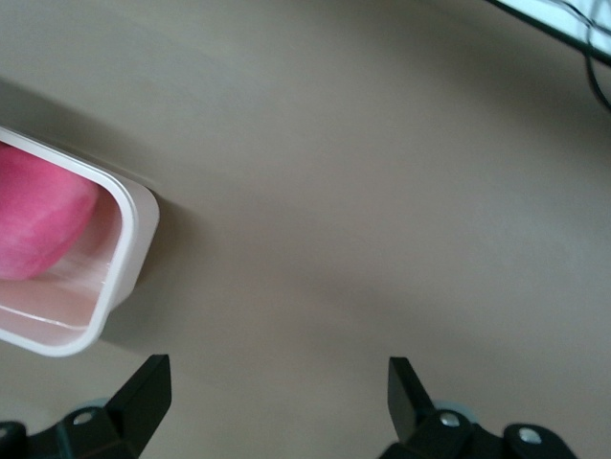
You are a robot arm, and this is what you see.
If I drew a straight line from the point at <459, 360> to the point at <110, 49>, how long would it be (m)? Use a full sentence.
The point at <110, 49> lies at a distance from the point at <459, 360> of about 0.705 meters.
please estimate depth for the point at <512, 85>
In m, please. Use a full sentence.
The camera is separated from the point at <512, 85> by 0.525 meters.
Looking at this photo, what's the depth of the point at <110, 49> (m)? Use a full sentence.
The distance from the camera to the point at <110, 49> is 0.531 meters.
